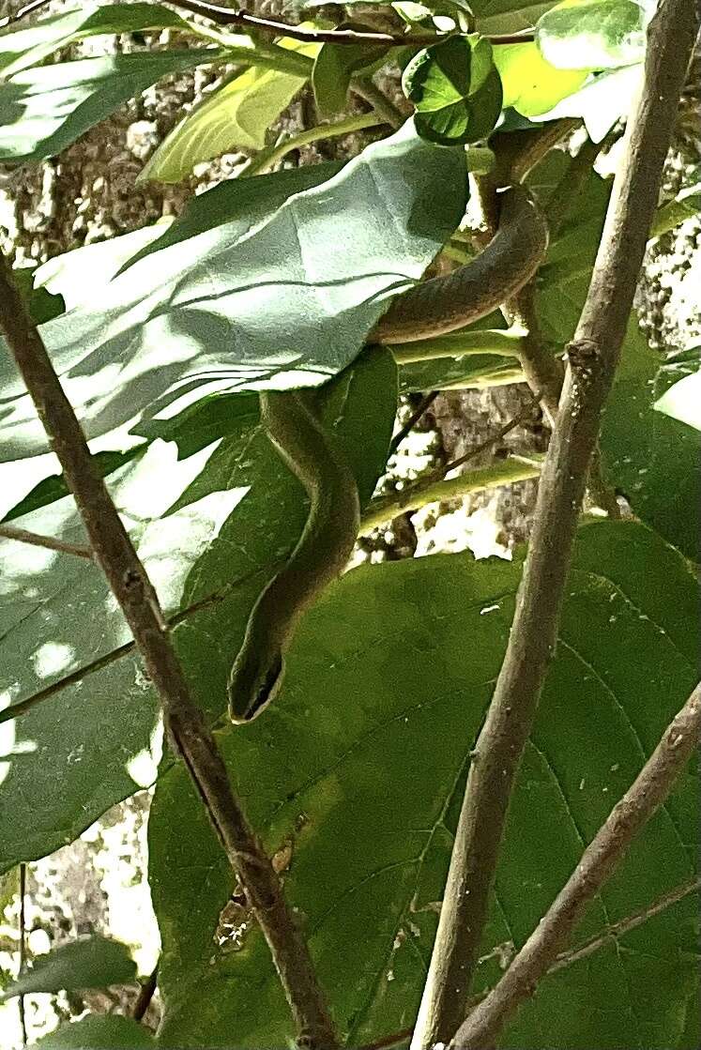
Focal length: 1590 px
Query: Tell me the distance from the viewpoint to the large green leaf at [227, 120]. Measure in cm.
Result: 68.3 cm or so.
